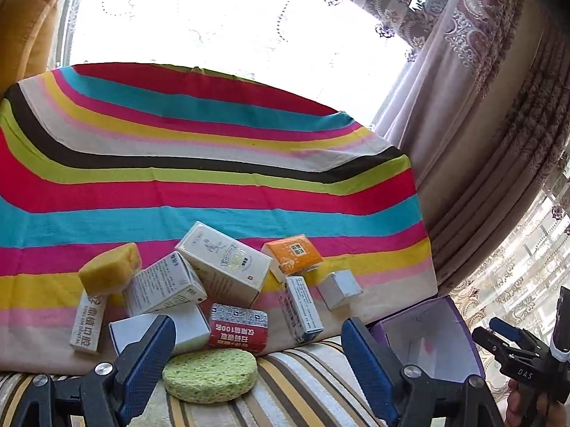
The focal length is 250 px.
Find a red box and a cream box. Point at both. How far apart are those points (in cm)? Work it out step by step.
Red box: pixel (238, 331), depth ≈ 22.6 cm
Cream box: pixel (227, 267), depth ≈ 24.7 cm
Difference across the image ≈ 6.1 cm
Depth difference = 24.7 - 22.6 = 2.1 cm
Distance = sqrt(difference across the image^2 + depth difference^2) = sqrt(6.1^2 + 2.1^2) = 6.5 cm
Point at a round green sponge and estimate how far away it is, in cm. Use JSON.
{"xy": [211, 375], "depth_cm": 17.0}
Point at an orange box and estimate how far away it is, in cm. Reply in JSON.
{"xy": [293, 253], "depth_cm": 32.4}
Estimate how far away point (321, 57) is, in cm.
54.4
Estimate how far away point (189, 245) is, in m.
0.248
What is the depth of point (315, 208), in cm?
47.4
